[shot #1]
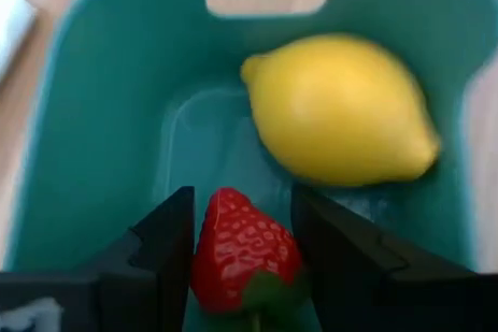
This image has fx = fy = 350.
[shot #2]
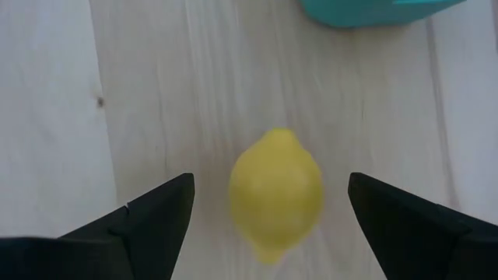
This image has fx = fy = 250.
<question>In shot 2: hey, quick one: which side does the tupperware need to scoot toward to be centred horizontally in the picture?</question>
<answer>Left.</answer>
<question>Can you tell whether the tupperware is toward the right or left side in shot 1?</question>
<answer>Left.</answer>
